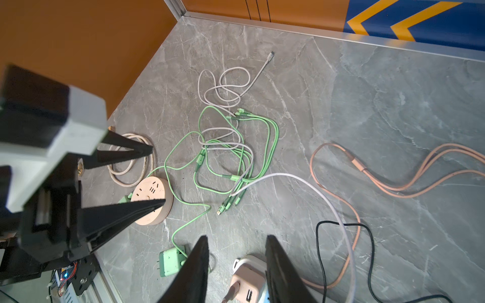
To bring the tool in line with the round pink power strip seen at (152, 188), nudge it left.
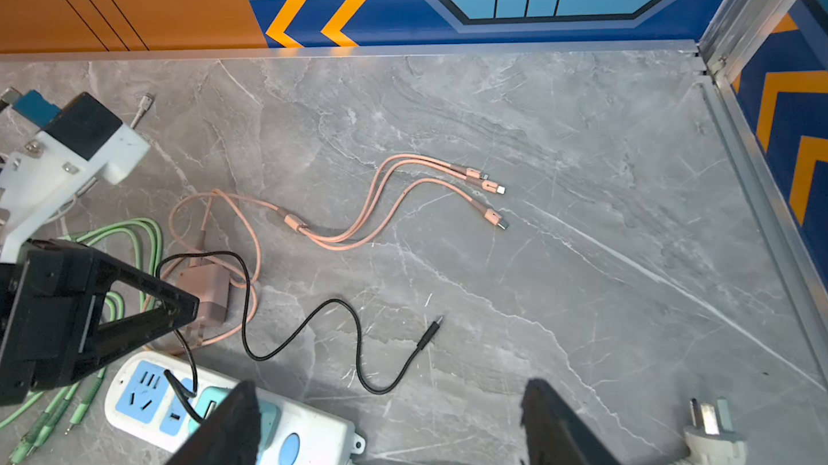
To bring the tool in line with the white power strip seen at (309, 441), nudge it left.
